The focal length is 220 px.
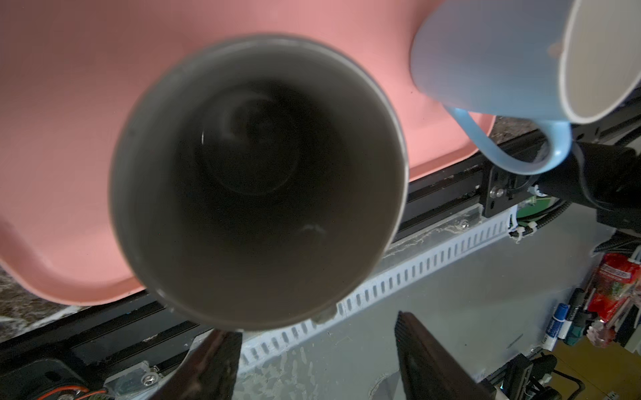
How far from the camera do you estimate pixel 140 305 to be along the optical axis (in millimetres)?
176

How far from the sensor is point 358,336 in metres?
0.28

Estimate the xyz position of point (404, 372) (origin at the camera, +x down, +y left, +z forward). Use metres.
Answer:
(0.062, -0.034, 0.087)

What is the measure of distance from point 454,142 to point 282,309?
8.90 inches

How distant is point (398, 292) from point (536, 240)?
0.863ft

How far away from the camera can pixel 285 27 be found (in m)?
0.14

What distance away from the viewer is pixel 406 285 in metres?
0.28

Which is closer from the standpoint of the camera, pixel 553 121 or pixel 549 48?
pixel 549 48

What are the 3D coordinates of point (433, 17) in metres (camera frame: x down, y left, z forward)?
(-0.122, -0.083, 0.160)

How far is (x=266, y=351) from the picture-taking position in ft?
0.77

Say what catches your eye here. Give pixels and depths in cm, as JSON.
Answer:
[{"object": "grey mug", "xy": [257, 179], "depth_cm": 16.4}]

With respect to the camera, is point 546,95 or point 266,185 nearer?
point 546,95

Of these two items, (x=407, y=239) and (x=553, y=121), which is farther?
(x=407, y=239)

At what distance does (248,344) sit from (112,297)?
0.404ft

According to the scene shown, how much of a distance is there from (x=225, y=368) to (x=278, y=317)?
0.03 m

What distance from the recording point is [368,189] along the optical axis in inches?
3.42

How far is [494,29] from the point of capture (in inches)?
4.45

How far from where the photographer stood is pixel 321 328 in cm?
25.2
